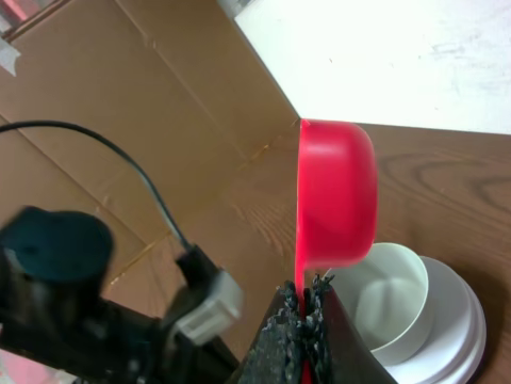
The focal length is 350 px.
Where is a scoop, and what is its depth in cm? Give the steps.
Location: (336, 164)
Opposite edges: (334, 267), (339, 123)
Size in pixels = sqrt((339 - 334)^2 + (267 - 123)^2) = 144 px
Real size: about 4.0 cm
Depth = focal length * real size / size in pixels = 350 * 4.0 / 144 = 9.7 cm
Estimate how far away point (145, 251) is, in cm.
98.6
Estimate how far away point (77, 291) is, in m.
0.215
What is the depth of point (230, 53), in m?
0.963
